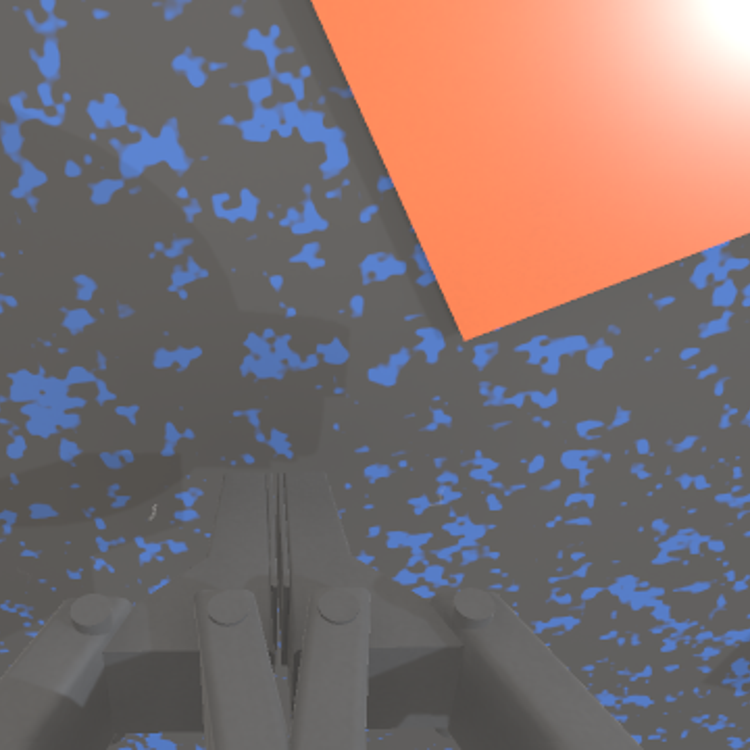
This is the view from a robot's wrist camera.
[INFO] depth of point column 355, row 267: 0.123 metres
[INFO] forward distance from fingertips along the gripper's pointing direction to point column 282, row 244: 0.014 metres
